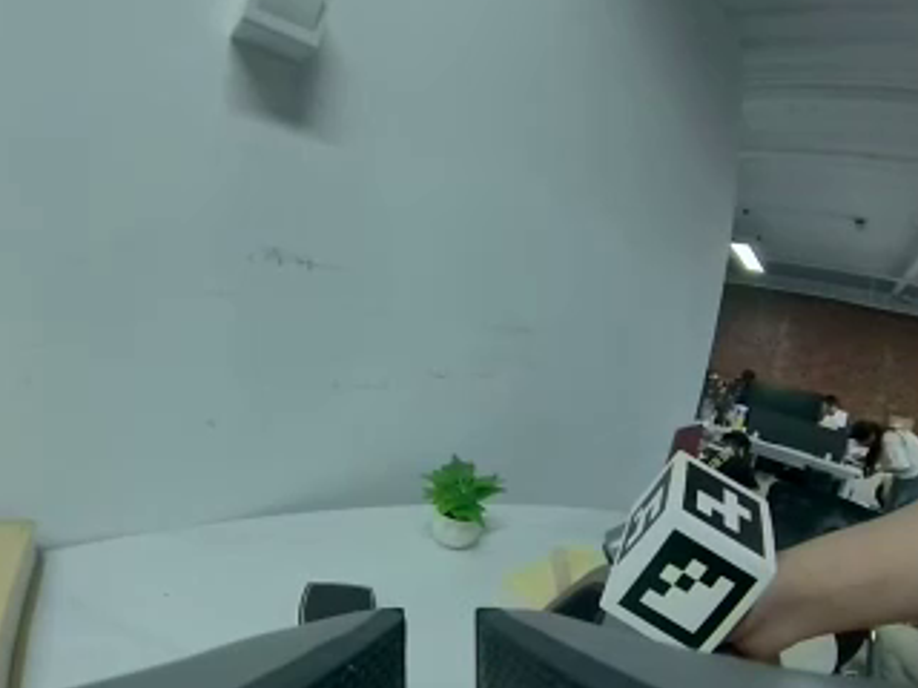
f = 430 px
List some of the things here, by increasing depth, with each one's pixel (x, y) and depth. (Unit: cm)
- small black object: [322, 600], 36.4 cm
- yellow sticky note: [537, 586], 46.2 cm
- small green potted plant: [457, 494], 50.3 cm

